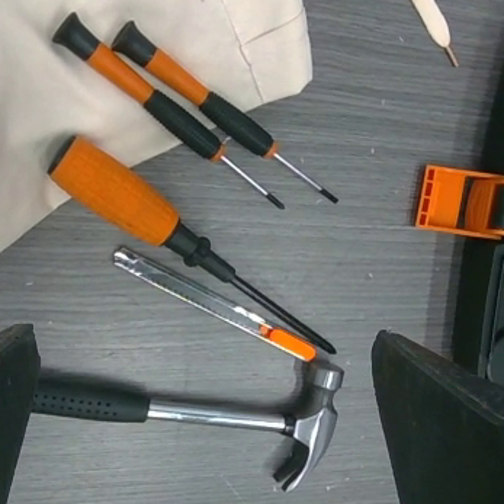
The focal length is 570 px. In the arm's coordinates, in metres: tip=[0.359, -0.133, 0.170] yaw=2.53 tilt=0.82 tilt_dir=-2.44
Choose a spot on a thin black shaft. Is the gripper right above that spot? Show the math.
Thin black shaft: at (238, 282)
Spot straight below the gripper: (129, 279)
Gap right in the image ~ 0.056 m
Gap up in the image ~ -0.001 m
Image right, in the arm's axes = (cos(yaw), sin(yaw)) = (cos(2.53), sin(2.53)) = (-0.819, 0.574)
Image up, in the arm's axes = (-sin(yaw), cos(yaw)) = (-0.574, -0.819)
Move = gap right * image right + gap up * image up = 0.056 * (-0.819, 0.574) + (-0.001) * (-0.574, -0.819) = (-0.045, 0.033) m
New position = tip + move = (0.359, -0.133) + (-0.045, 0.033) = (0.314, -0.100) m
Length of the move = sqrt((-0.045)**2 + 0.033**2) = 0.056 m
Lined up (within 0.02 m)? 0.056 >= 0.02, so no
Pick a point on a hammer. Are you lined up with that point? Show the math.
Hammer: at (307, 424)
Spot straight below the gripper: (129, 279)
Gap right in the image ~ 0.096 m
Gap up in the image ~ -0.081 m
Image right, in the arm's axes = (cos(yaw), sin(yaw)) = (cos(2.53), sin(2.53)) = (-0.819, 0.574)
Image up, in the arm's axes = (-sin(yaw), cos(yaw)) = (-0.574, -0.819)
Move = gap right * image right + gap up * image up = 0.096 * (-0.819, 0.574) + (-0.081) * (-0.574, -0.819) = (-0.032, 0.121) m
New position = tip + move = (0.359, -0.133) + (-0.032, 0.121) = (0.327, -0.012) m
Length of the move = sqrt((-0.032)**2 + 0.121**2) = 0.125 m
Lined up (within 0.02 m)? 0.125 >= 0.02, so no
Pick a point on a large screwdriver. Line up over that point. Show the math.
Large screwdriver: at (84, 170)
Spot straight below the gripper: (129, 279)
Gap right in the image ~ -0.024 m
Gap up in the image ~ 0.053 m
Image right, in the arm's axes = (cos(yaw), sin(yaw)) = (cos(2.53), sin(2.53)) = (-0.819, 0.574)
Image up, in the arm's axes = (-sin(yaw), cos(yaw)) = (-0.574, -0.819)
Move = gap right * image right + gap up * image up = -0.024 * (-0.819, 0.574) + 0.053 * (-0.574, -0.819) = (-0.011, -0.057) m
New position = tip + move = (0.359, -0.133) + (-0.011, -0.057) = (0.348, -0.190) m
Length of the move = sqrt((-0.011)**2 + (-0.057)**2) = 0.058 m
Lined up before moving (within 0.02 m)? 0.058 >= 0.02, so no
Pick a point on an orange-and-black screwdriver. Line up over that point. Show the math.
Orange-and-black screwdriver: at (132, 45)
Spot straight below the gripper: (129, 279)
Gap right in the image ~ -0.003 m
Gap up in the image ~ 0.108 m
Image right, in the arm's axes = (cos(yaw), sin(yaw)) = (cos(2.53), sin(2.53)) = (-0.819, 0.574)
Image up, in the arm's axes = (-sin(yaw), cos(yaw)) = (-0.574, -0.819)
Move = gap right * image right + gap up * image up = -0.003 * (-0.819, 0.574) + 0.108 * (-0.574, -0.819) = (-0.060, -0.090) m
New position = tip + move = (0.359, -0.133) + (-0.060, -0.090) = (0.299, -0.223) m
Length of the move = sqrt((-0.060)**2 + (-0.090)**2) = 0.108 m
Lined up before moving (within 0.02 m)? 0.108 >= 0.02, so no
